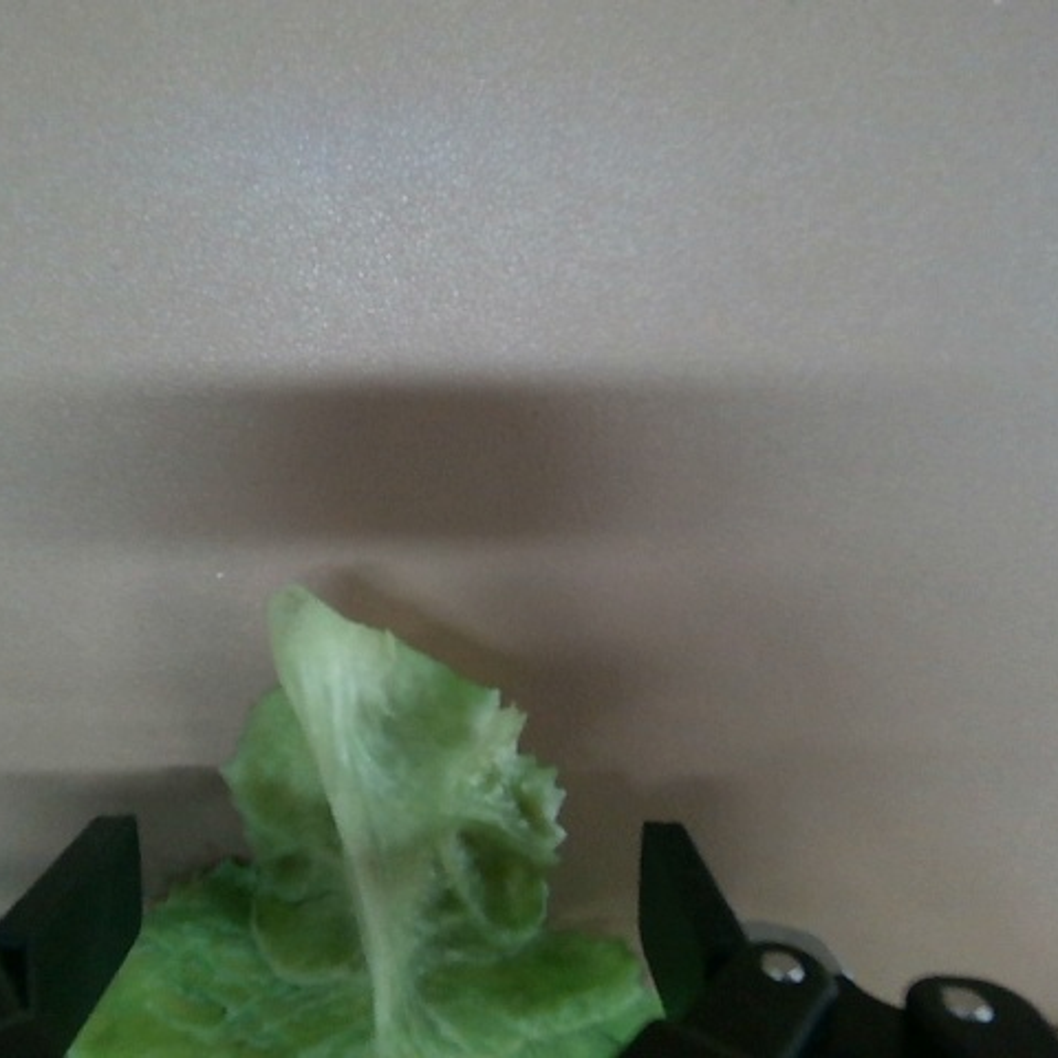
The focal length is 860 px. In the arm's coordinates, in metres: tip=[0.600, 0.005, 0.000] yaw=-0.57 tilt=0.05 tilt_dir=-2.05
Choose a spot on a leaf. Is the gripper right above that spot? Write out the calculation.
Leaf: at (395, 882)
Spot straight below the gripper: (398, 842)
Error right in the image ≈ 0.001 m
Error up in the image ≈ 0.002 m
Image right, in the arm's axes = (cos(yaw), sin(yaw)) = (cos(-0.57), sin(-0.57)) = (0.842, -0.540)
Image up, in the arm's axes = (-sin(yaw), cos(yaw)) = (0.540, 0.842)
Move = error right × image right + error up × image up = 0.001 × (0.842, -0.540) + 0.002 × (0.540, 0.842) = (0.002, 0.001) m
Goal = tip + move = (0.600, 0.005) + (0.002, 0.001) = (0.602, 0.006) m
Length of the move = √(0.002² + 0.001²) = 0.002 m
Lined up (within 0.02 m)? 0.002 < 0.02, so yes
